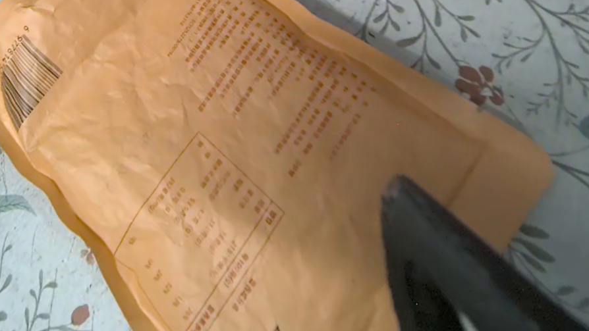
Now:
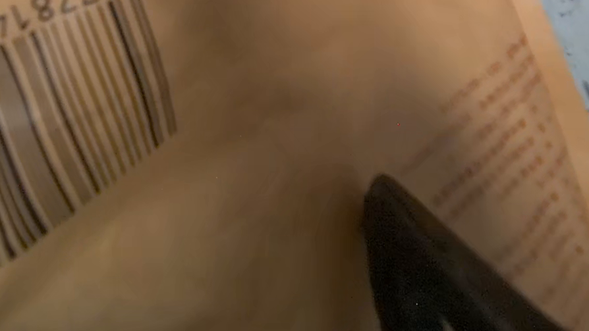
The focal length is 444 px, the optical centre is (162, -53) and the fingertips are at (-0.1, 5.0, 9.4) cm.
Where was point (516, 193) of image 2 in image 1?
[229, 41]
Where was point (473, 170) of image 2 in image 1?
[202, 40]
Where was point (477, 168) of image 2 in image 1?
[204, 38]
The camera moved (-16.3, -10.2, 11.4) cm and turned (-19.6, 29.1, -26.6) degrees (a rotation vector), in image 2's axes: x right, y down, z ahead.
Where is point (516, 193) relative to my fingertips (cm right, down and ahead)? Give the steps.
Same point in image 1: (229, 41)
Lens distortion: small
Corrected for the turn = (229, 41) rotated by (19.6, -29.1, 26.6) degrees = (-14, -144)
Disparity in x = -14 - 516 = -530 px
Pixels from centre = -14 - 162 = -176 px
Depth = (focal length · move right - pixels from centre · move ahead) / disparity = (444 · (-16.3) - (-176) · 11.4) / (-530) = (-7237.2 - (-2006.4)) / (-530) = -5230.8 / (-530) = 9.9 cm
Right of the camera ≈ 7.9 cm
Down from the camera ≈ 5.1 cm
From the fingertips = (right, down, depth) - fingertips = (7.9, 5.1, 9.9) - (-0.1, 5.0, 9.4) = (8.0, 0.1, 0.5) cm
If I closed now, would that point be between the fingertips? no
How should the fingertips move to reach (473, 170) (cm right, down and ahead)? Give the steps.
Same point in image 1: (202, 40)
Lens distortion: small
Corrected for the turn = (202, 40) rotated by (19.6, -29.1, 26.6) degrees = (-42, -158)
Disparity in x = -42 - 473 = -515 px
Pixels from centre = -42 - 162 = -204 px
Depth = (focal length · move right - pixels from centre · move ahead) / disparity = (444 · (-16.3) - (-204) · 11.4) / (-515) = (-7237.2 - (-2325.6)) / (-515) = -4911.6 / (-515) = 9.5 cm
Right of the camera ≈ 6.7 cm
Down from the camera ≈ 4.5 cm
From the fingertips = (right, down, depth) - fingertips = (6.7, 4.5, 9.5) - (-0.1, 5.0, 9.4) = (6.8, -0.5, 0.1) cm
If I closed now, would that point be between the fingertips? no
